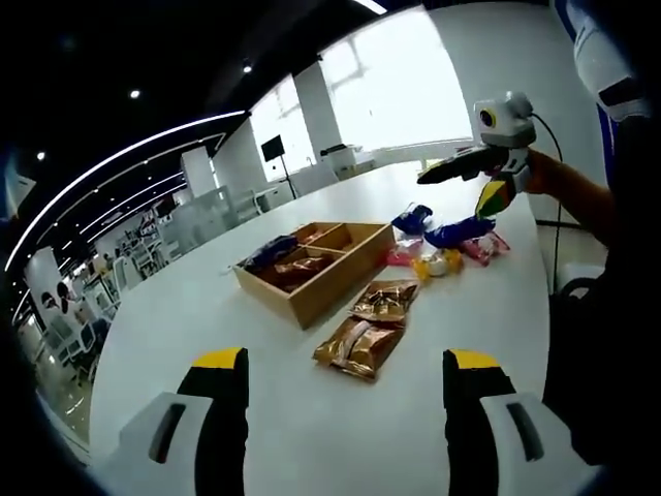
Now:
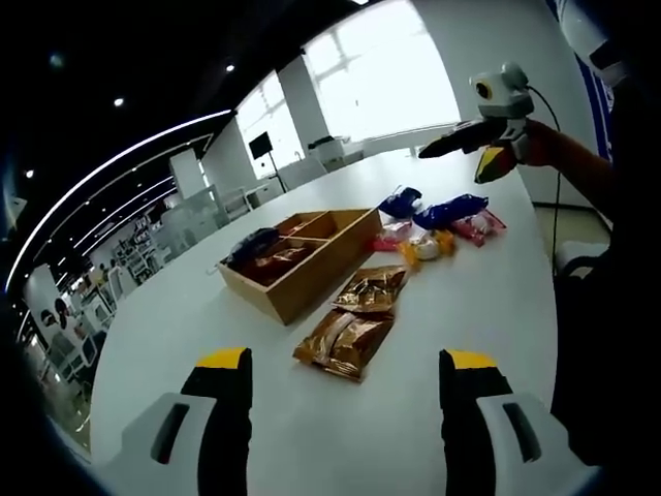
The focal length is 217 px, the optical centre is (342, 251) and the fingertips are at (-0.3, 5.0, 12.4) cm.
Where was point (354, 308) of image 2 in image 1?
[369, 316]
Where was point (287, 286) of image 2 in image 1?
[306, 294]
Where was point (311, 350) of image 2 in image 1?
[330, 353]
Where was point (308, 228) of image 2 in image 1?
[324, 239]
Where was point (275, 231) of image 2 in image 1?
[293, 240]
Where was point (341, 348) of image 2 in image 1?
[359, 352]
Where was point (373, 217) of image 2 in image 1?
[387, 233]
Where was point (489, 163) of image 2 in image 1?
[489, 198]
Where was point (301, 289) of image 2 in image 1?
[318, 297]
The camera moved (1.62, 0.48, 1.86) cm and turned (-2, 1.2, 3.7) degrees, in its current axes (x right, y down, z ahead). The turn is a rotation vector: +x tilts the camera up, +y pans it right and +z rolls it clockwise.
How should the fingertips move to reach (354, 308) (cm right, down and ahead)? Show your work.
In image 1: (369, 316)
Lens distortion: too large to triangulate
Estimated depth: about 19.5 cm
Right of the camera: about 1.1 cm
Down from the camera: about 5.3 cm
Offset = (right, down, depth) - fingertips = (1.1, 5.3, 19.5) - (-0.3, 5.0, 12.4) = (1.4, 0.3, 7.1) cm
Between the fingers? no
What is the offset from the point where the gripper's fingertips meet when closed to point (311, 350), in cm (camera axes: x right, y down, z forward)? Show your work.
In image 1: (330, 353)
Lens distortion: too large to triangulate
Estimated depth: about 15.9 cm
Right of the camera: about -2.5 cm
Down from the camera: about 7.9 cm
Offset = (right, down, depth) - fingertips = (-2.5, 7.9, 15.9) - (-0.3, 5.0, 12.4) = (-2.2, 2.9, 3.5) cm
Between the fingers? no
